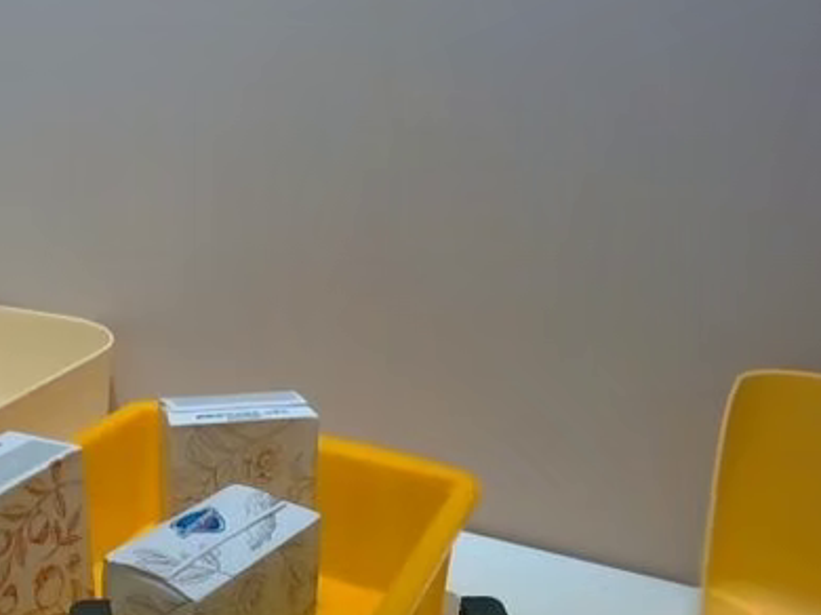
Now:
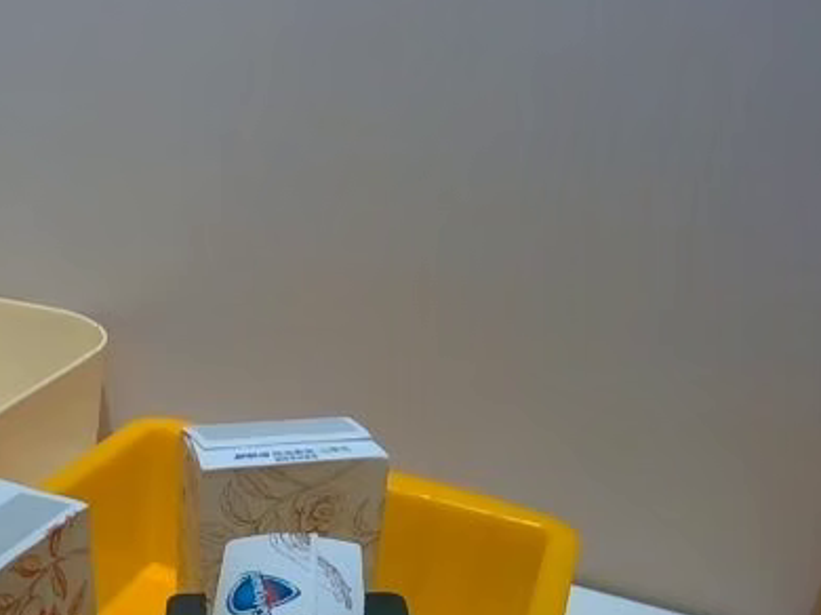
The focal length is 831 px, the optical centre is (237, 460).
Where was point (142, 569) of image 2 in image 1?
[142, 526]
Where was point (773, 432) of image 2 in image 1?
[658, 406]
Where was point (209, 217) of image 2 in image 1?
[195, 238]
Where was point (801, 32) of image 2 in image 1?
[649, 82]
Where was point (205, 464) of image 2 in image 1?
[172, 422]
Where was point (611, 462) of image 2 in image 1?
[530, 435]
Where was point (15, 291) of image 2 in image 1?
[37, 303]
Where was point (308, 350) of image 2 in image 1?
[279, 347]
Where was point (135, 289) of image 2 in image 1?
[136, 299]
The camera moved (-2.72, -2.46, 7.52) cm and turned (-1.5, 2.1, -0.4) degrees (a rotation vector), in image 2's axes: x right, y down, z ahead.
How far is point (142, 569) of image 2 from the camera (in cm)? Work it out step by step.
Match in image 1: (142, 526)
Lens distortion: small
Without the rotation = (142, 526) rotated by (1.5, -2.1, 0.4) degrees = (111, 504)
Disparity in y = 504 - 569 = -65 px
Pixels from centre = 504 - 460 = 44 px
Depth = (focal length × move down - pixels from centre × move ahead) / disparity = (831 × (-2.46) - 44 × 7.52) / (-65) = (-2044.26 - 330.88) / (-65) = -2375.14 / (-65) = 36.5 cm
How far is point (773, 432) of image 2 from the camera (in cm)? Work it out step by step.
Match in image 1: (658, 406)
Lens distortion: small
Without the rotation = (658, 406) rotated by (1.5, -2.1, 0.4) degrees = (622, 388)
Disparity in x = 622 - 773 = -151 px
Pixels from centre = 622 - 237 = 385 px
Depth = (focal length × move right - pixels from centre × move ahead) / disparity = (831 × (-2.72) - 385 × 7.52) / (-151) = (-2260.32 - 2895.2) / (-151) = -5155.52 / (-151) = 34.1 cm
